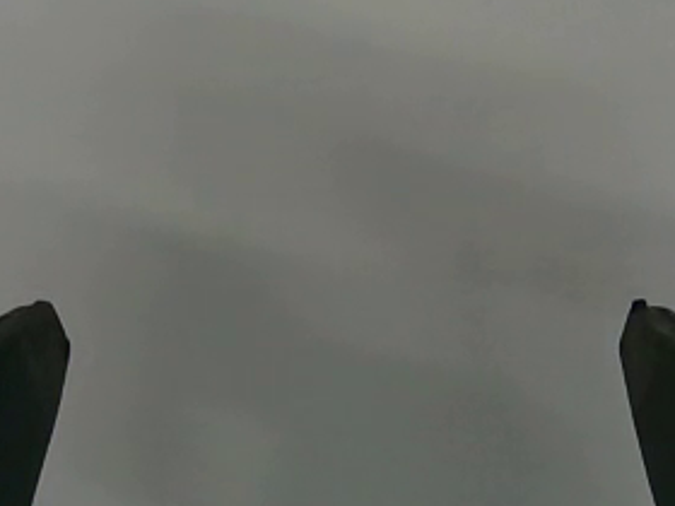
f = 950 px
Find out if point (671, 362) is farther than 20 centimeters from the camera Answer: no
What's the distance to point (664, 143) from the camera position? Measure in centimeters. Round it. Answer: 21 centimeters
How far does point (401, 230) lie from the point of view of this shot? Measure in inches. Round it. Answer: 9 inches
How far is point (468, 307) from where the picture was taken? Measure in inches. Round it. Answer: 9 inches
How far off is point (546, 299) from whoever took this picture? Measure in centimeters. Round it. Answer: 22 centimeters
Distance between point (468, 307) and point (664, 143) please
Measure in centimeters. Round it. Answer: 6 centimeters
